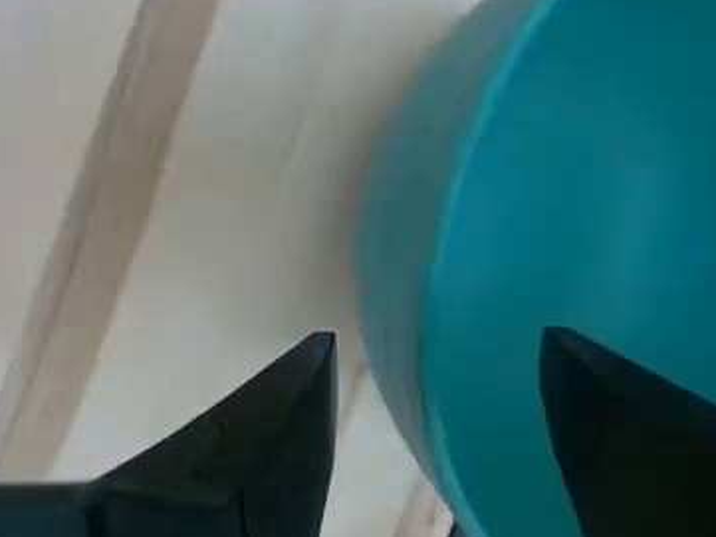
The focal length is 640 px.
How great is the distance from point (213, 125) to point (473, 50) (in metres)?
0.067

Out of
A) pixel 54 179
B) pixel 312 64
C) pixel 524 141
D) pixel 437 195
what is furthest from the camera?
pixel 524 141

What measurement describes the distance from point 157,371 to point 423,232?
0.086 m

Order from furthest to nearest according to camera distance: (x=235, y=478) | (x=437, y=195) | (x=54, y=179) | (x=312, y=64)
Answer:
(x=312, y=64), (x=54, y=179), (x=437, y=195), (x=235, y=478)

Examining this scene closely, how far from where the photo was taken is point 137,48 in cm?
13.5

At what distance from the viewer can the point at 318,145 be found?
16.1 centimetres

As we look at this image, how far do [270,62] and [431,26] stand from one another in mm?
46

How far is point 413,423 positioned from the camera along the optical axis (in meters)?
0.110

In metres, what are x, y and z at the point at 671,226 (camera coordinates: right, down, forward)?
(0.095, -0.013, 0.191)

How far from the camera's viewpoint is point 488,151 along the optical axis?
176 mm

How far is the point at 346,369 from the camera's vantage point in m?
0.181

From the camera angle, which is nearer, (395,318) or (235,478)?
(235,478)

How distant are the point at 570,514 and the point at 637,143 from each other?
4.17 inches

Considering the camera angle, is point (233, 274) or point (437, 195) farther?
point (233, 274)

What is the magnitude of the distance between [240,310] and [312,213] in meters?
0.030

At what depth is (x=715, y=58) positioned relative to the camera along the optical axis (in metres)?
0.162

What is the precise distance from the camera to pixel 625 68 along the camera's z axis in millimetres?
171

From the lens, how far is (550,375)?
10.0 cm

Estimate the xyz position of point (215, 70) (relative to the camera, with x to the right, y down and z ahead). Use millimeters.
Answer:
(-32, -45, 144)

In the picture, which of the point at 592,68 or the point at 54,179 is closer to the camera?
the point at 54,179

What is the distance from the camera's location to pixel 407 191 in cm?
10.9

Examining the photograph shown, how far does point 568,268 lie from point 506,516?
3.27 inches

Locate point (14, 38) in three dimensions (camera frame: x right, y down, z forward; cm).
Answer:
(-6.6, -4.4, 12.4)
